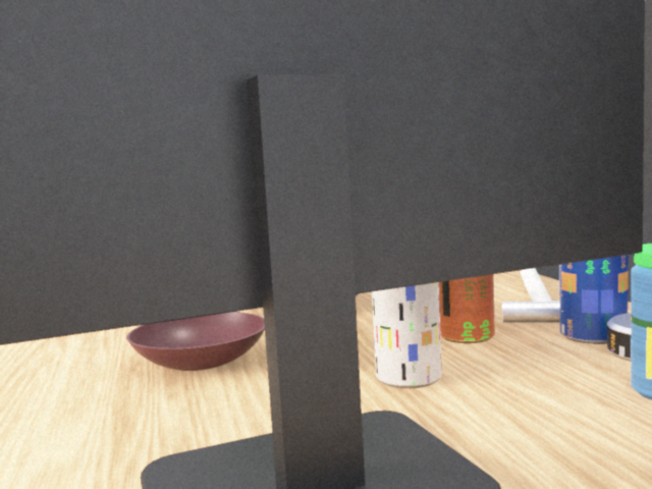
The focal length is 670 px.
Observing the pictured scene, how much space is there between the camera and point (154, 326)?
0.818 m

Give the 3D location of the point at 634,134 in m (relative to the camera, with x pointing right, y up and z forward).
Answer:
(0.247, 0.088, 0.538)

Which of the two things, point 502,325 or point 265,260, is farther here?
point 502,325

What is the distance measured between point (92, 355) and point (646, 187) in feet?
3.170

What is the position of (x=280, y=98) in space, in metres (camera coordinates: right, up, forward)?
(-0.027, 0.087, 0.399)

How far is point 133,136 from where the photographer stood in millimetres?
396

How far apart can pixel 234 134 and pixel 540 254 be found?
0.835 ft

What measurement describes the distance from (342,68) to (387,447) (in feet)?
0.913

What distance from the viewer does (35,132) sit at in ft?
1.235

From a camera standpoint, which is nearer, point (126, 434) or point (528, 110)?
point (528, 110)

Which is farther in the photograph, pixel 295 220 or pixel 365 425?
pixel 365 425

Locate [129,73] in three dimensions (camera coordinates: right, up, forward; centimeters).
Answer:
(-11.5, 10.0, 39.2)

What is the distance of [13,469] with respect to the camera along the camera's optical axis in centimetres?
52.8

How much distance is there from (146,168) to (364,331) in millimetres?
513

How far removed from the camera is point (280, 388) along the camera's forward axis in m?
0.420

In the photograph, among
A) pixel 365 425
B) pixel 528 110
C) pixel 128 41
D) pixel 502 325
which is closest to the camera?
pixel 128 41

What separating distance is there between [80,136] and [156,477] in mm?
248

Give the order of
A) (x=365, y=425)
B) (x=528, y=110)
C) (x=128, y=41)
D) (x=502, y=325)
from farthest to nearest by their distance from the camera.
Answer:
(x=502, y=325), (x=365, y=425), (x=528, y=110), (x=128, y=41)

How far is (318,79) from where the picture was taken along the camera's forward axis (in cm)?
40.7

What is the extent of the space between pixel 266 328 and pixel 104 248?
113mm

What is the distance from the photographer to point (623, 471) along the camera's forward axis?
1.539ft

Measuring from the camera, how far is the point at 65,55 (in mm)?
378

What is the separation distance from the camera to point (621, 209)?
1.778ft
